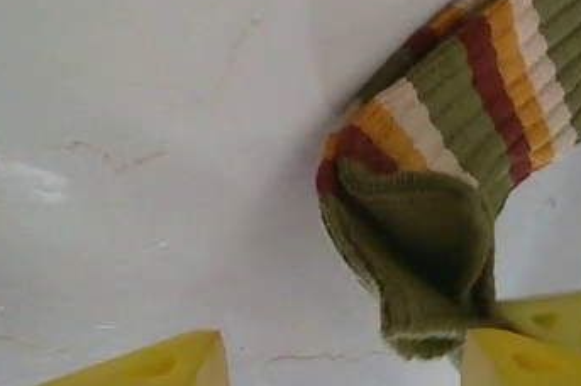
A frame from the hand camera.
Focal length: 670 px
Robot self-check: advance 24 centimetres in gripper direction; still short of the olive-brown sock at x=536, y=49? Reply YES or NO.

NO

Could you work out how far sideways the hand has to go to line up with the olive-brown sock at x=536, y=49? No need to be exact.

right by 6 centimetres

